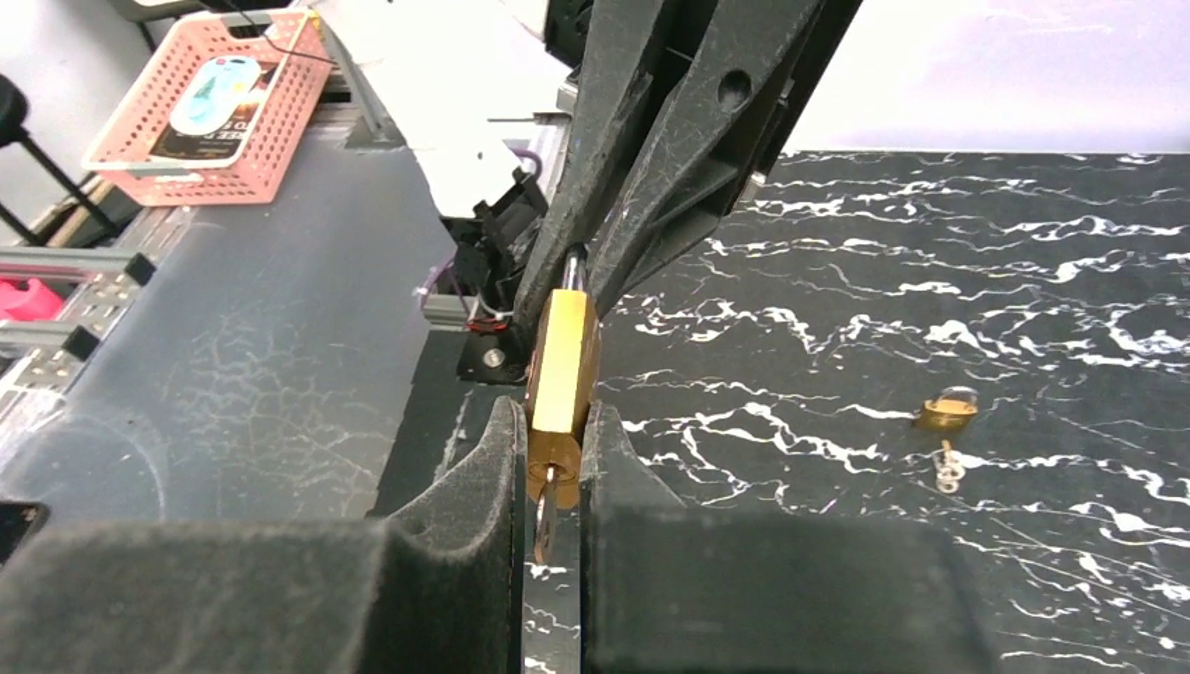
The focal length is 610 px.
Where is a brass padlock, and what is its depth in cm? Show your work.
Pixel: (947, 413)
Edge pixels: (922, 409), (977, 409)
Size in the image = 977 - 922 = 55 px
Actual size ≈ 4.0 cm
Distance from the camera = focal length × actual size / size in the image = 610 × 4.0 / 55 = 44.4 cm
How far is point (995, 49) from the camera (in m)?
0.634
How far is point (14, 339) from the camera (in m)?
0.644
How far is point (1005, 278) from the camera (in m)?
0.571
